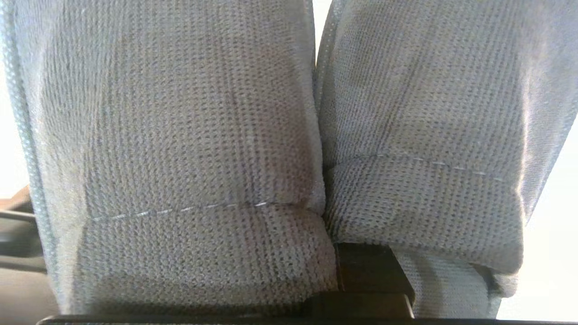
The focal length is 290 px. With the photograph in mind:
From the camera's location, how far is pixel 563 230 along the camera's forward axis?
0.478 m
